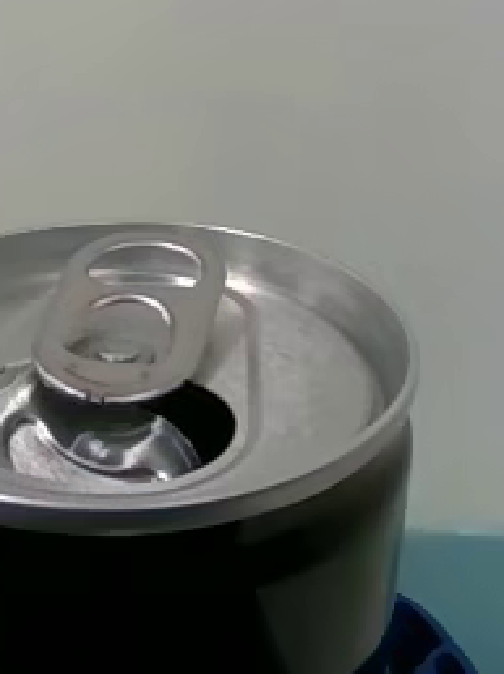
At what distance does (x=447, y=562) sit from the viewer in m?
0.388

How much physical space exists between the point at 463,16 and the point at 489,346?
120mm

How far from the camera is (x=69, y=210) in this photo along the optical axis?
0.468m

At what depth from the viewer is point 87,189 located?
45.8cm

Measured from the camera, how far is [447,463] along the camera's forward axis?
421 millimetres

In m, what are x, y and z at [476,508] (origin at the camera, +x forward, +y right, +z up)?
(0.422, 0.087, -0.066)

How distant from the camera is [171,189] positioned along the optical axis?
0.437 m

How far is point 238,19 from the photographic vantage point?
0.396m

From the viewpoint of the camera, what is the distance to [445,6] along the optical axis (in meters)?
0.360

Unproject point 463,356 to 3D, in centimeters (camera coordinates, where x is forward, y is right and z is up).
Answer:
(40.2, 7.9, -0.7)

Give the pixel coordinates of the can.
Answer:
[118, 544]

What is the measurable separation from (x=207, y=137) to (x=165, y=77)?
0.031 metres

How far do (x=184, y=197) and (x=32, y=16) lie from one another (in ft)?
0.350

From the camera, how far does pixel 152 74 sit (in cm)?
42.2
